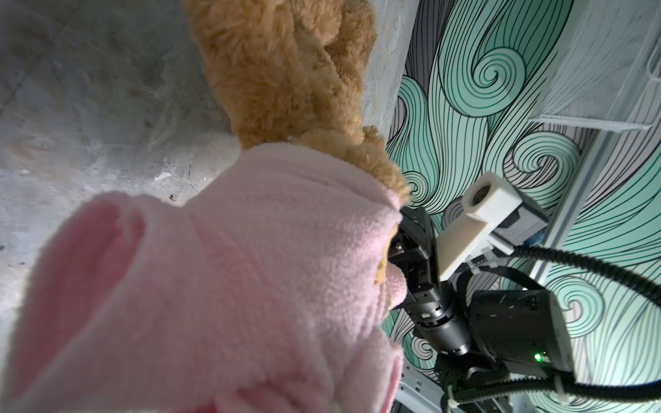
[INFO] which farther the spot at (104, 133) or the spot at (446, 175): spot at (446, 175)
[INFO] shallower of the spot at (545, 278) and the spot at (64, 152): spot at (64, 152)
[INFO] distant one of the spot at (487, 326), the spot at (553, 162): spot at (553, 162)
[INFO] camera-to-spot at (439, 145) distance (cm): 61.9
